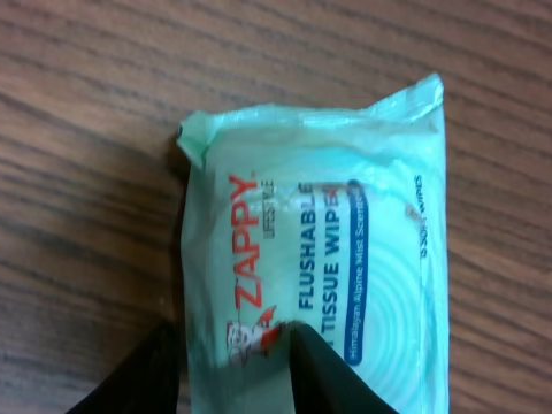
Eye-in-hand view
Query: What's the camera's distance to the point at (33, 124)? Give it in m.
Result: That's 0.094 meters.
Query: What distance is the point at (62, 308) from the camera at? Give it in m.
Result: Depth: 0.097 meters.
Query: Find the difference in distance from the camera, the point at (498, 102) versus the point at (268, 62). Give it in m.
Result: Roughly 0.026 meters farther from the camera.
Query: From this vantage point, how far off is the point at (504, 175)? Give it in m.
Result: Its depth is about 0.140 meters.
